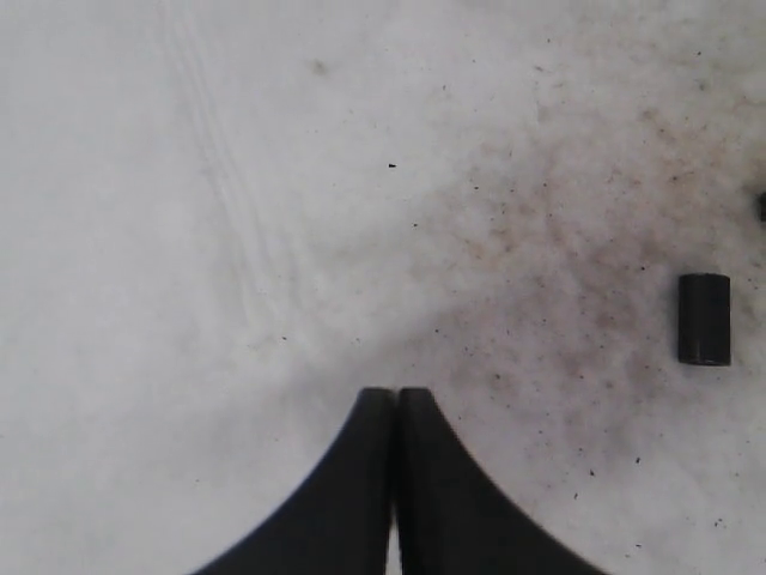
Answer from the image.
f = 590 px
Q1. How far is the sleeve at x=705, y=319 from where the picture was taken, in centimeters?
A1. 22.4 cm or so.

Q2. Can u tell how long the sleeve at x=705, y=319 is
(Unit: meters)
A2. I'd guess 0.034 m.

